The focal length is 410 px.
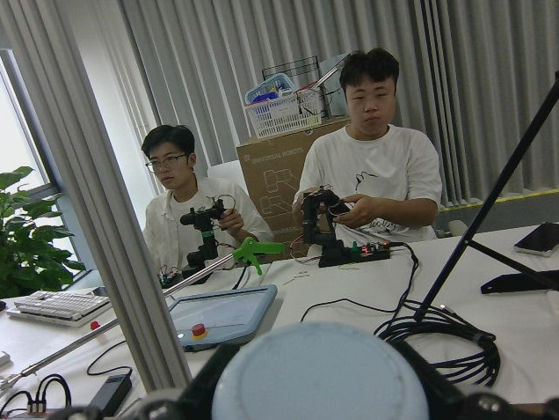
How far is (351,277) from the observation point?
1.050m

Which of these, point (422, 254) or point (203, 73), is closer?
point (422, 254)

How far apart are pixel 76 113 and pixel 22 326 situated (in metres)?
1.112

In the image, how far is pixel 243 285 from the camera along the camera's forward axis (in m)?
1.162

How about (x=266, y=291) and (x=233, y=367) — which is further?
(x=266, y=291)

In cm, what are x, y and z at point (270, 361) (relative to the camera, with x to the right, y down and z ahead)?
(-0.3, 4.7, 12.6)

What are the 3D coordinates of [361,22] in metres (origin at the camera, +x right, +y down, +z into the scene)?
(0.608, -1.386, 3.022)

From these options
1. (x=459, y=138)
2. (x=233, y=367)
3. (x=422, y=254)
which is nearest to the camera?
(x=233, y=367)

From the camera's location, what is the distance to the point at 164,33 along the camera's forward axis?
3354 mm

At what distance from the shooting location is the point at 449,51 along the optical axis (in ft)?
9.755

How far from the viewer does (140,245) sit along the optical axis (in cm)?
50.7

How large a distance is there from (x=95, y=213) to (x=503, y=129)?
3.287 metres

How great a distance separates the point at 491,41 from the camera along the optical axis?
291.2 cm

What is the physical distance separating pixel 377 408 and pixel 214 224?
122.7cm

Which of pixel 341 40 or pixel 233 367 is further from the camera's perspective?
pixel 341 40

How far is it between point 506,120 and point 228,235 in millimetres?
2574

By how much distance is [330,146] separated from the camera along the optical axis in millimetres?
1591

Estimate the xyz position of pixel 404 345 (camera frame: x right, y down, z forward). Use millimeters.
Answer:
(51, 55, 167)

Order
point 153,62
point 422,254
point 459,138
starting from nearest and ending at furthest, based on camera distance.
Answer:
point 422,254
point 459,138
point 153,62

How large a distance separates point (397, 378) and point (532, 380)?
629 mm

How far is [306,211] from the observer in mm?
1308

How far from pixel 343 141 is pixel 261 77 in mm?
1917

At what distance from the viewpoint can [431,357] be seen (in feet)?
2.304
